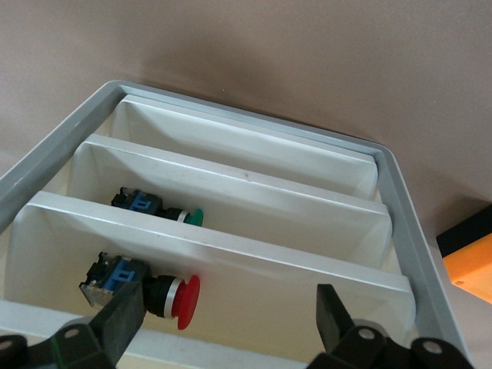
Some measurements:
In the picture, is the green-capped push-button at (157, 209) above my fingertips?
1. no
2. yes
2
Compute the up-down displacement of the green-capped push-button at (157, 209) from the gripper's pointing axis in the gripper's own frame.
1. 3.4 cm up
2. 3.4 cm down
1
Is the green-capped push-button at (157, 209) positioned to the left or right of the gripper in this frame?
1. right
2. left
2
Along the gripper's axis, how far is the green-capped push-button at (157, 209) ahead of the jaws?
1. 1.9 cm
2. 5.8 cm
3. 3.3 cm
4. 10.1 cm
4
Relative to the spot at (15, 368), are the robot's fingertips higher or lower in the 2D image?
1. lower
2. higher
2
